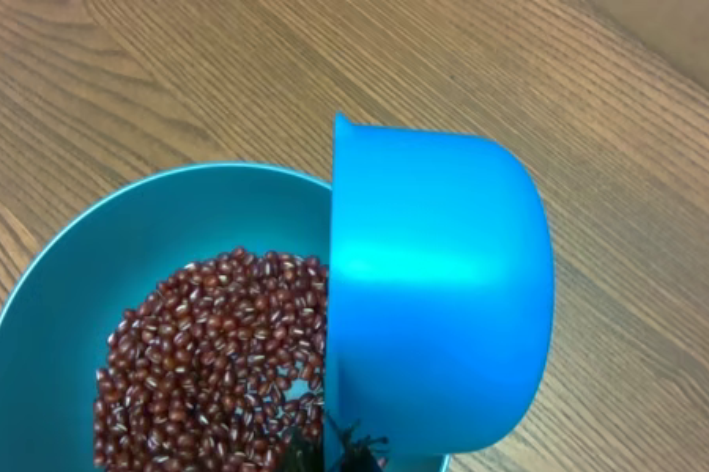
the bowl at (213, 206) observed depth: 9 inches.
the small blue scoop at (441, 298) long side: 3 inches.
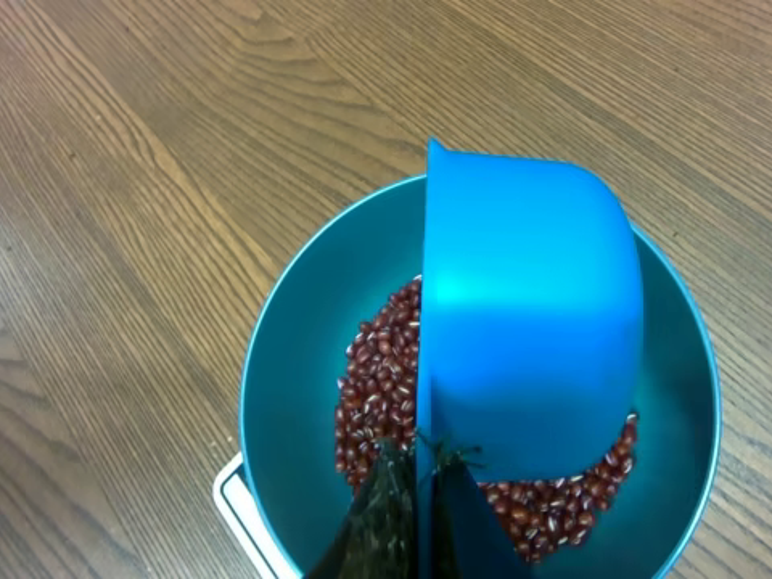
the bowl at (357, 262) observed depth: 9 inches.
